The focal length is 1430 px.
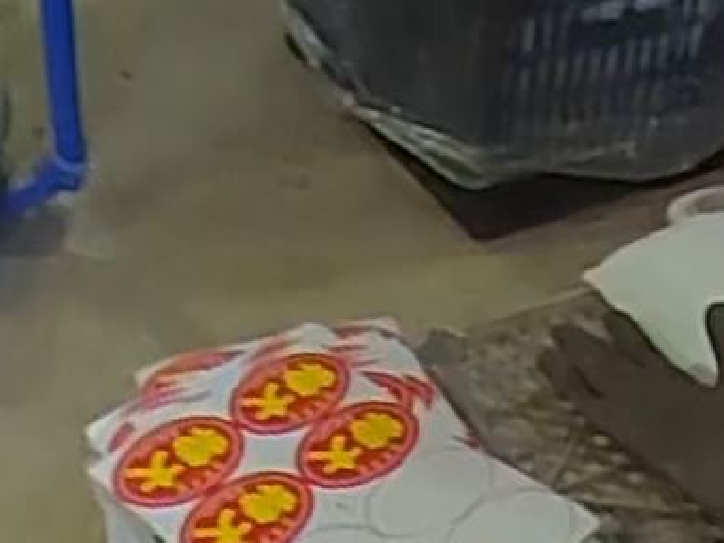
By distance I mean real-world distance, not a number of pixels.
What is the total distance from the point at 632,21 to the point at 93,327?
60.2 centimetres

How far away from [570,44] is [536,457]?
567 millimetres

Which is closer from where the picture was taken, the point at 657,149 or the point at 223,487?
the point at 223,487

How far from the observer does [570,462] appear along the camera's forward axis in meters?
0.870

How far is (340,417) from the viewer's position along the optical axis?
2.913 ft

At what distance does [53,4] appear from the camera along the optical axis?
4.871 feet

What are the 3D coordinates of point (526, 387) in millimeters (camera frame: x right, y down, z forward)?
(107, 75, 920)

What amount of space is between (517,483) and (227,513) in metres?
0.172

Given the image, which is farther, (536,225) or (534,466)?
(536,225)

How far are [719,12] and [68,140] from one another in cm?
66.8

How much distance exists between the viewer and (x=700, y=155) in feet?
4.819

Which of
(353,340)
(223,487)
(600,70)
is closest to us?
(223,487)

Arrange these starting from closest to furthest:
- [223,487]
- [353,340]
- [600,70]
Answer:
[223,487]
[353,340]
[600,70]

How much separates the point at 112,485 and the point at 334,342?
0.178 m

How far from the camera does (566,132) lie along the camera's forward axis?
4.695ft

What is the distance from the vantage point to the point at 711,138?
4.814 feet

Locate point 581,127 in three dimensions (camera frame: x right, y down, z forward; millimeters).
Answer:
(225, -148, 1466)

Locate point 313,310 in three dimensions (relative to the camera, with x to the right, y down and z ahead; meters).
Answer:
(-0.048, 0.039, 1.457)

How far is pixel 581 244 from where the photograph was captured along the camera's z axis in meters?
1.440

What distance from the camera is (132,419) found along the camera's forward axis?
0.881 metres

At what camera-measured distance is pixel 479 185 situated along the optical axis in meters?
1.451

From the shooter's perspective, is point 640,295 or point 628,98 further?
point 628,98

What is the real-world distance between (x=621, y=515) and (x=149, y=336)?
0.729 metres
